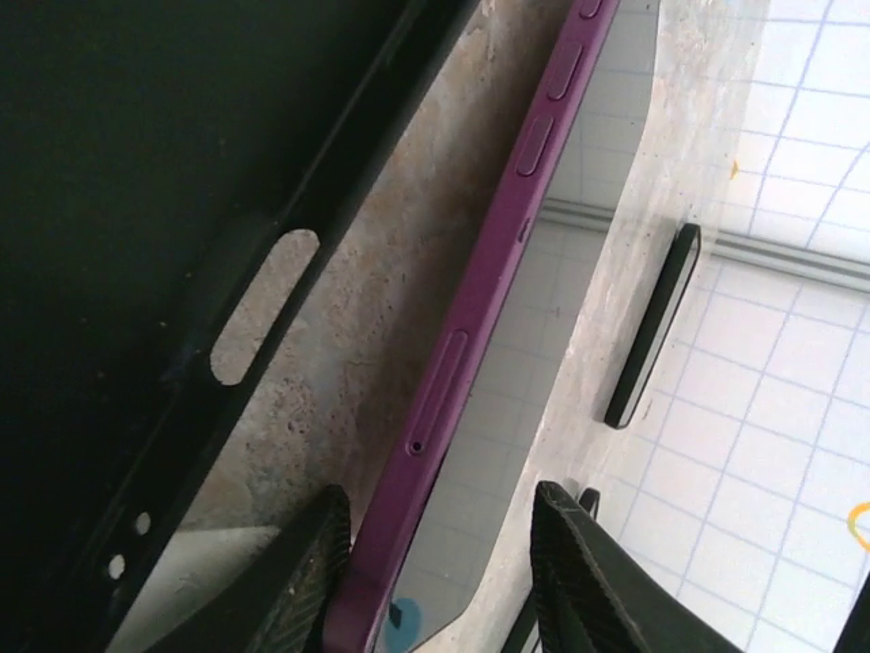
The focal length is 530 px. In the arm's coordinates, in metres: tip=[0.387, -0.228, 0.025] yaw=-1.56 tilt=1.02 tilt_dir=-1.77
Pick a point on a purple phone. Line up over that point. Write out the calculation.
Purple phone: pixel (358, 608)
Spot straight below the gripper: (366, 471)
Offset right in the image ≈ -0.023 m
Offset up in the image ≈ 0.004 m
Image right, in the arm's axes = (cos(yaw), sin(yaw)) = (cos(-1.56), sin(-1.56)) = (0.011, -1.000)
Image up, in the arm's axes = (-sin(yaw), cos(yaw)) = (1.000, 0.011)
Move = offset right · image right + offset up · image up = -0.023 · (0.011, -1.000) + 0.004 · (1.000, 0.011) = (0.004, 0.023) m
Target = tip + move = (0.387, -0.228) + (0.004, 0.023) = (0.391, -0.205) m
Length of the move = √(0.004² + 0.023²) = 0.023 m
Already lined up (within 0.02 m)? 0.023 ≥ 0.02, so no
